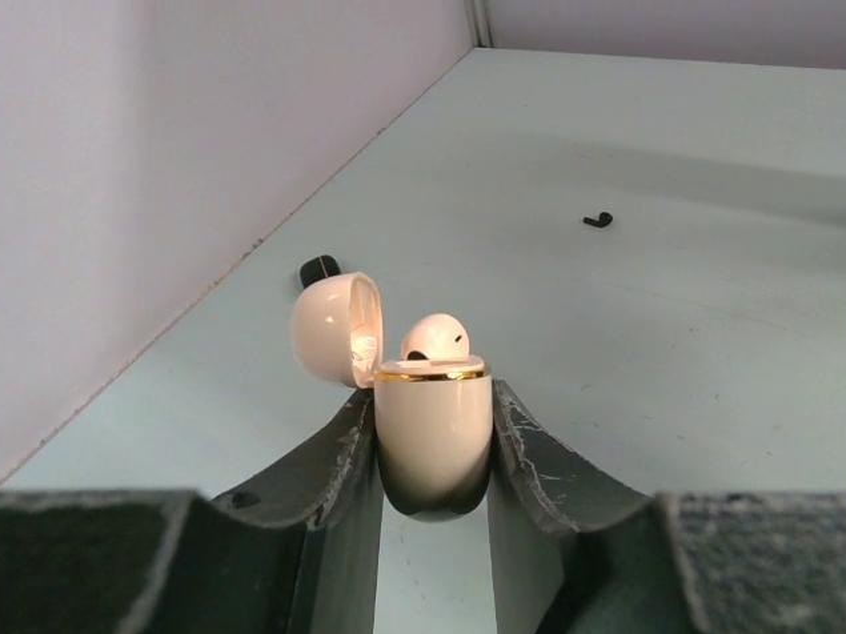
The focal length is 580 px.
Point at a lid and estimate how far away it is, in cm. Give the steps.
Location: (337, 318)
Endpoints: (336, 276), (336, 381)
Apparent size = 381 − 276 = 105 px
Actual size ≈ 2.0 cm
Depth = focal length × actual size / apparent size = 580 × 2.0 / 105 = 11.0 cm
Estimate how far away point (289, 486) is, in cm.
8.1
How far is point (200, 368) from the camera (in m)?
0.608
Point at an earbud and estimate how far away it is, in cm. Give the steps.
Location: (436, 340)
Endpoints: (407, 336), (466, 336)
Apparent size = 466 − 407 = 59 px
Actual size ≈ 1.4 cm
Depth = focal length × actual size / apparent size = 580 × 1.4 / 59 = 13.8 cm
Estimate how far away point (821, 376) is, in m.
0.444
